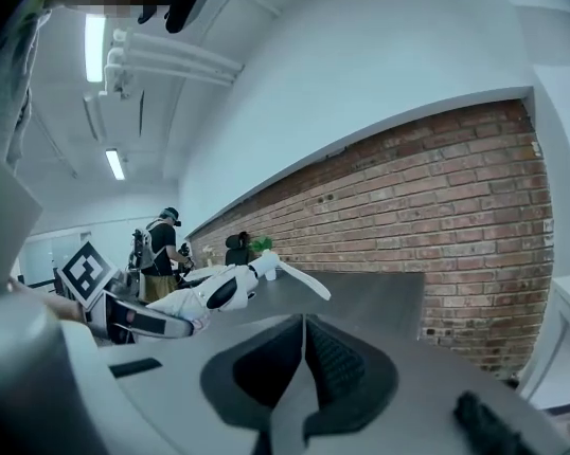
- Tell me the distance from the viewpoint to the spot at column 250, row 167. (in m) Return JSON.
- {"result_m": 1.245}
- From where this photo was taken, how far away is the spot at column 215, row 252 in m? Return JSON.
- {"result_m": 2.502}
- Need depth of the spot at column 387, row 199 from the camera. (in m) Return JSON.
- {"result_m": 0.656}
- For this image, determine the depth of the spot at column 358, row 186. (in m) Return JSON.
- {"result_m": 0.757}
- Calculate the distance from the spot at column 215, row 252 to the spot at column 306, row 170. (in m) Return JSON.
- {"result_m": 2.107}
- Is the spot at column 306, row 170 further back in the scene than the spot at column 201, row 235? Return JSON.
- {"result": false}
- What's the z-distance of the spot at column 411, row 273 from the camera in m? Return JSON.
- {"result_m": 0.572}
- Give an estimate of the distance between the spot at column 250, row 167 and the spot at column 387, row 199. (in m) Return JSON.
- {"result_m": 1.015}
